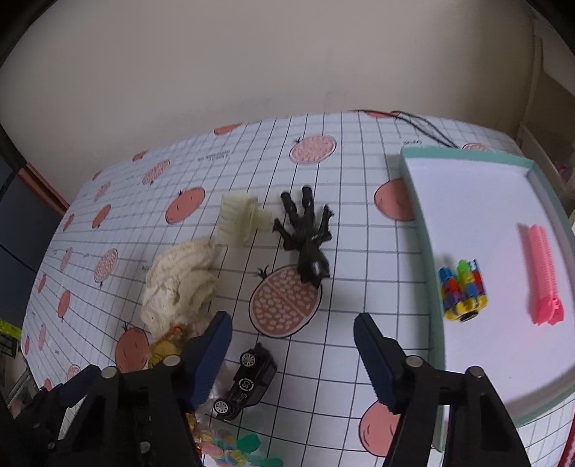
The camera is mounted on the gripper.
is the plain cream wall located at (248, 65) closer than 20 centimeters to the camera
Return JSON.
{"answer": false}
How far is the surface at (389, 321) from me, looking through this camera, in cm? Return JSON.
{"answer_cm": 16.5}
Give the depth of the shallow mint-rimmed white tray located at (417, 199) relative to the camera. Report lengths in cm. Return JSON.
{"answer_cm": 18.8}
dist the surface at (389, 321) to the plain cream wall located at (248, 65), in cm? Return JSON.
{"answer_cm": 48.4}
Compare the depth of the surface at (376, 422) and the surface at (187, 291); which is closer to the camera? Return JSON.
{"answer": "surface at (376, 422)"}
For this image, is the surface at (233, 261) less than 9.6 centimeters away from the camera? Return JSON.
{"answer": false}
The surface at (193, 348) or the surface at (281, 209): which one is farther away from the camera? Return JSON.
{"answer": "surface at (281, 209)"}
